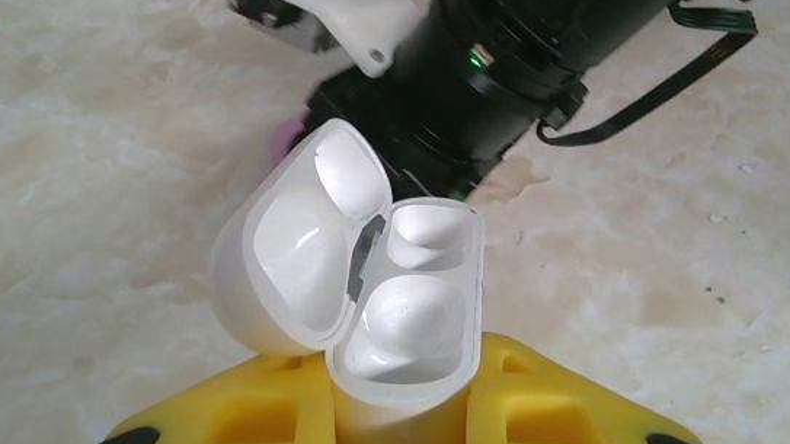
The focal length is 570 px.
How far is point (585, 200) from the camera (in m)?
0.364
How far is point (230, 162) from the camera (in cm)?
37.7
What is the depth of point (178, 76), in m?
0.421
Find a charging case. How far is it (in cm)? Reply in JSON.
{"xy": [346, 275], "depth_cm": 8.9}
